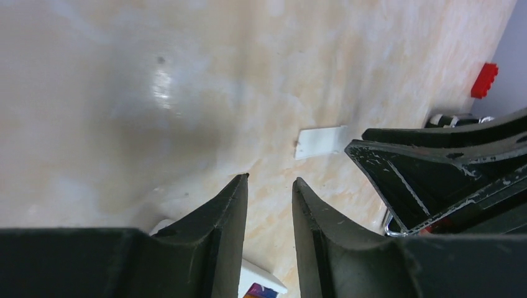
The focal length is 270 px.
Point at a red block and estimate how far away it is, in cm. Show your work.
Position in the image: (489, 71)
Edges: (476, 97), (493, 63)
Span in the image = √((493 − 476)² + (97 − 63)²) = 38 px
Real span ≈ 7.2 cm
Depth = focal length × real span ÷ span in the image = 270 × 7.2 ÷ 38 = 51.2 cm
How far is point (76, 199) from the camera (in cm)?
11.2
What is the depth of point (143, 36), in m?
0.108
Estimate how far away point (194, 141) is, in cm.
14.2
